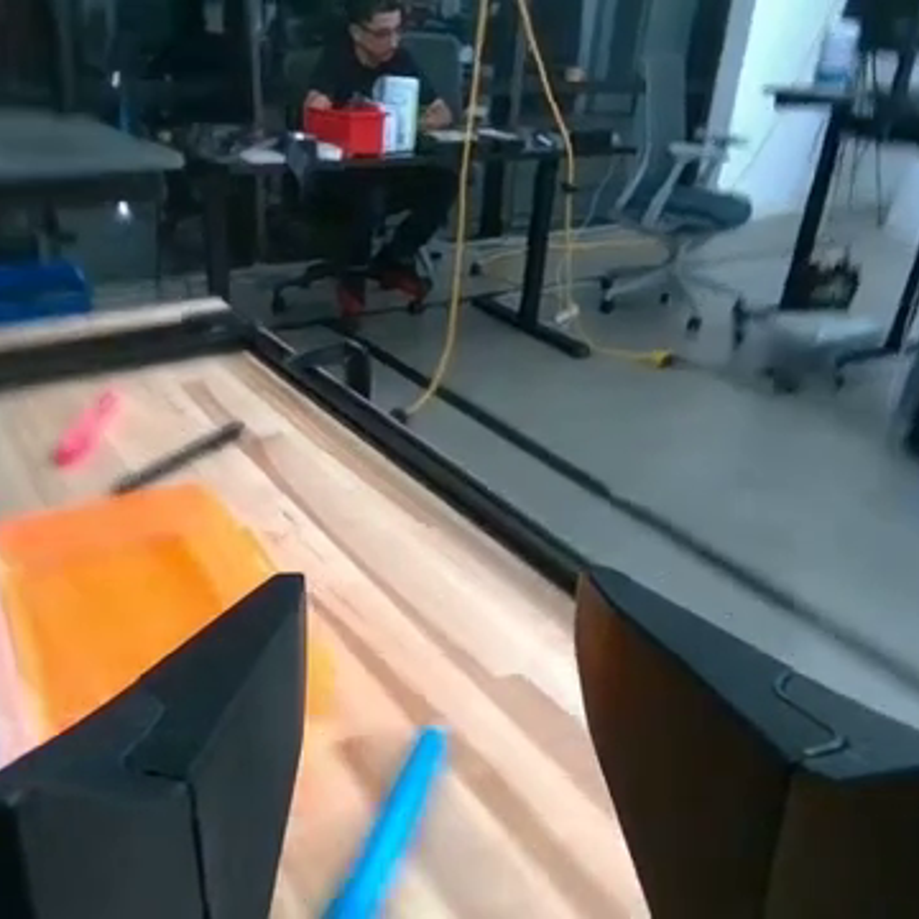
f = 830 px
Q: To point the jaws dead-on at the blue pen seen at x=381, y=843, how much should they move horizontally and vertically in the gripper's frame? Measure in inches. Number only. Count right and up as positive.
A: [-0.1, -8.0]
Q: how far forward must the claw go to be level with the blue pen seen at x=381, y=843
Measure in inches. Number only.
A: 6.3
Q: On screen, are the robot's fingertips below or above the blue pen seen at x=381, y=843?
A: above
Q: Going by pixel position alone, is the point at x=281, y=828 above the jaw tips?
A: no
